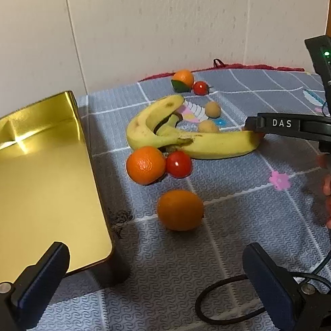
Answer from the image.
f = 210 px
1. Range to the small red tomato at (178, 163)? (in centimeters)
Looks like 21.4 centimeters.
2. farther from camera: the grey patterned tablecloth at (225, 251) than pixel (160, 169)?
No.
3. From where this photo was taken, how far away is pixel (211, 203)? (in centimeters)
20.3 centimeters, roughly.
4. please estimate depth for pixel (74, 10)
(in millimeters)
About 288 millimeters from the camera.
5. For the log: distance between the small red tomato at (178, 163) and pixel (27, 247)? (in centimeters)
Approximately 18.1 centimeters.
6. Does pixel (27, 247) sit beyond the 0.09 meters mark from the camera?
Yes.
